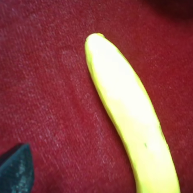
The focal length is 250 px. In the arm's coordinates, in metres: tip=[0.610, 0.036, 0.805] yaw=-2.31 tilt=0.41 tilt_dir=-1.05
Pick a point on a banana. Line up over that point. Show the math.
Banana: at (127, 115)
Going straight down, the gripper lands at: (110, 133)
Error right in the picture ≈ 0.009 m
Error up in the picture ≈ 0.017 m
Picture right, in the arm's axes = (cos(yaw), sin(yaw)) = (cos(-2.31), sin(-2.31)) = (-0.674, -0.739)
Picture up, in the arm's axes = (-sin(yaw), cos(yaw)) = (0.739, -0.674)
Move = error right × picture right + error up × picture up = 0.009 × (-0.674, -0.739) + 0.017 × (0.739, -0.674) = (0.006, -0.018) m
Target = tip + move = (0.610, 0.036) + (0.006, -0.018) = (0.616, 0.018) m
Length of the move = √(0.006² + (-0.018)²) = 0.019 m
Lined up before the move (within 0.02 m)? 0.019 < 0.02, so yes
